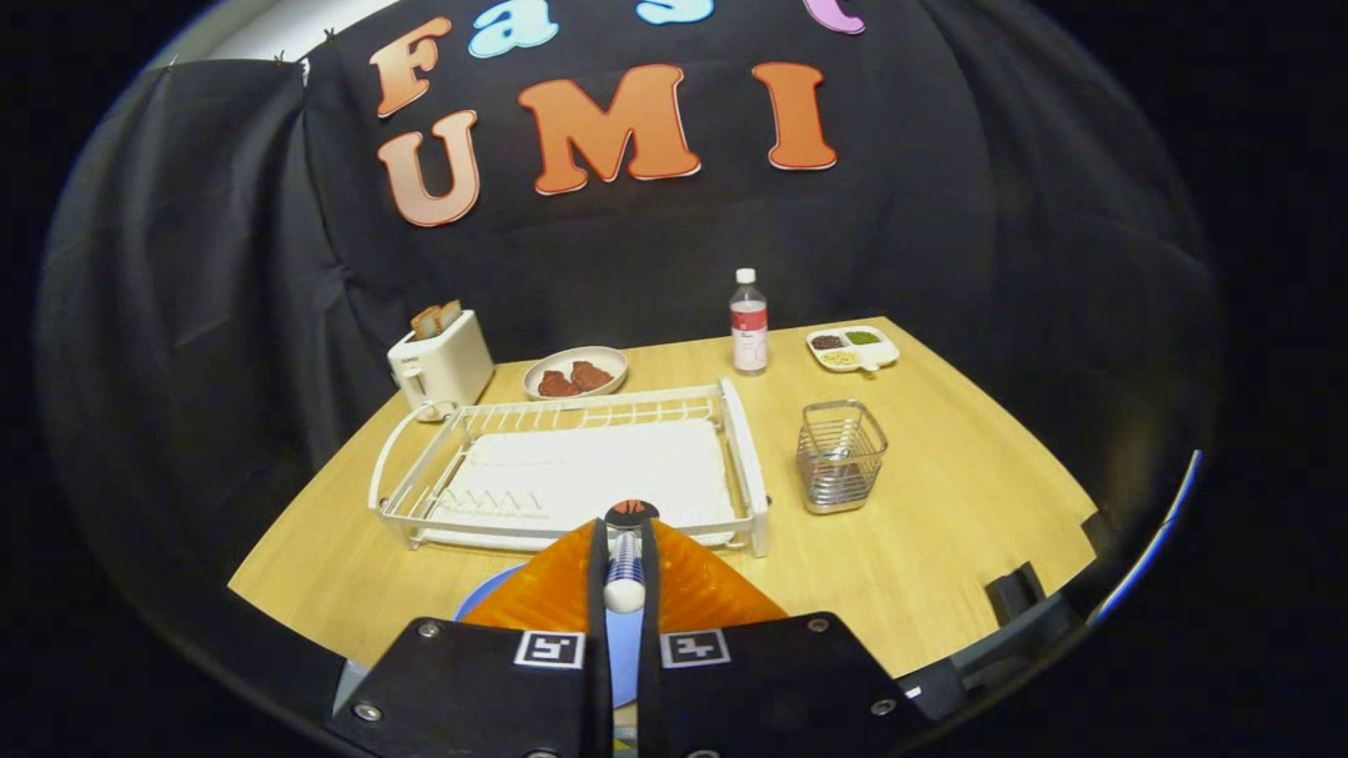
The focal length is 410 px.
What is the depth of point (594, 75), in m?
0.66
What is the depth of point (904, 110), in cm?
57.6
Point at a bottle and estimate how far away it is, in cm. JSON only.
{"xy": [750, 354], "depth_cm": 62.8}
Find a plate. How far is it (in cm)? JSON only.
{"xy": [600, 356], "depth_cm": 78.5}
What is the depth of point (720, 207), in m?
0.77
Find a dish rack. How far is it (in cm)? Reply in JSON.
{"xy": [523, 468], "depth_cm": 51.2}
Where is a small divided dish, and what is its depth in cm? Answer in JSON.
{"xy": [850, 356], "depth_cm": 60.4}
